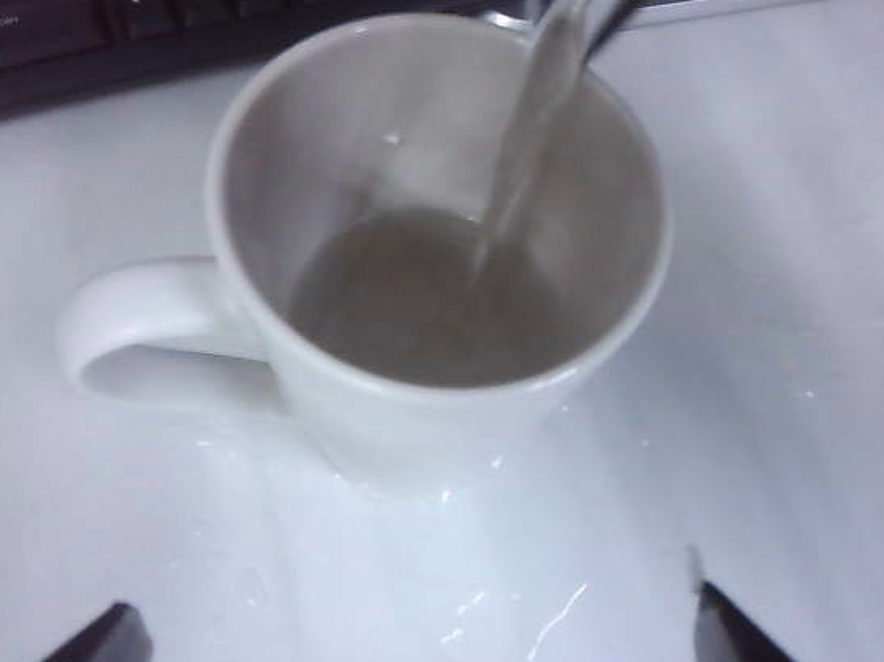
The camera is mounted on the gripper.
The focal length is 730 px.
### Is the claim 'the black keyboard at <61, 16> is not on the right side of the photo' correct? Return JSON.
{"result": "yes"}

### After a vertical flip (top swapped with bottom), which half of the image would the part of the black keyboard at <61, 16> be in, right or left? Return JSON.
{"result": "left"}

